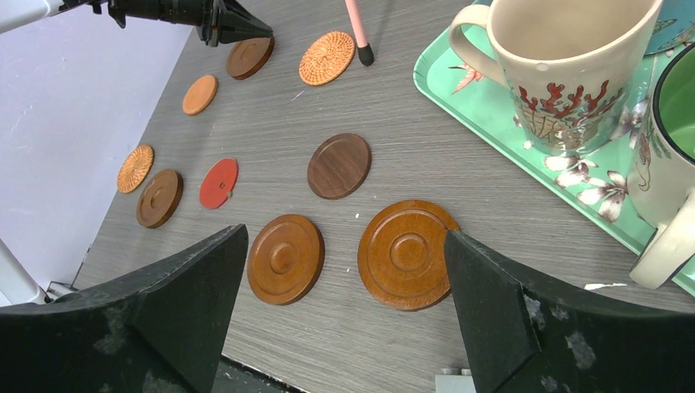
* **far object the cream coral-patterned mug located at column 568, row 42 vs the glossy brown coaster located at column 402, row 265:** the glossy brown coaster
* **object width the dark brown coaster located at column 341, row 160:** 8.9 centimeters
